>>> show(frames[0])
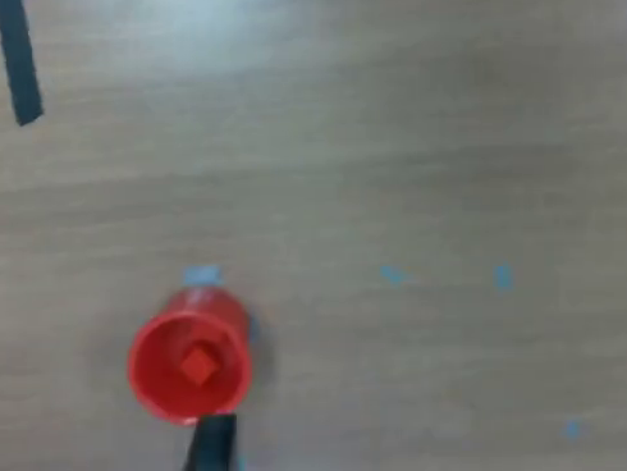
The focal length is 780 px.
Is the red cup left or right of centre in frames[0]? Left.
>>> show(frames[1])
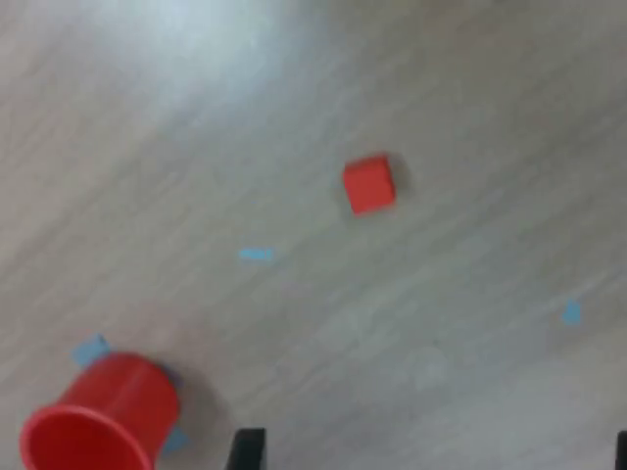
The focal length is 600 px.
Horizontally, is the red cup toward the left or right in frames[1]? Left.
